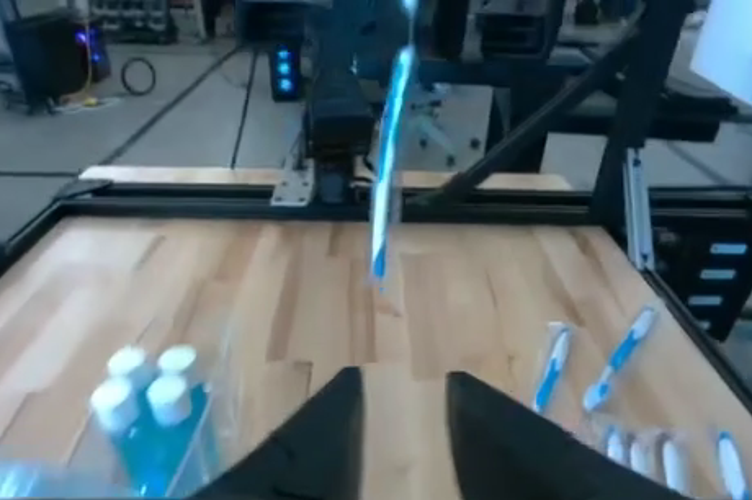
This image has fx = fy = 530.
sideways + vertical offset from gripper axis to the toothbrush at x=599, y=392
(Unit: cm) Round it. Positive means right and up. 19, -17
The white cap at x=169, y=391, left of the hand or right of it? left
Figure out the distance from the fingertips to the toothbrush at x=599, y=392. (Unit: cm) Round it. 38
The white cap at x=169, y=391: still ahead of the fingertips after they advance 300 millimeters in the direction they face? No
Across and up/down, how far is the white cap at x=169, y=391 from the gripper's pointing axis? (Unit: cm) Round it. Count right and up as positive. -12, -10
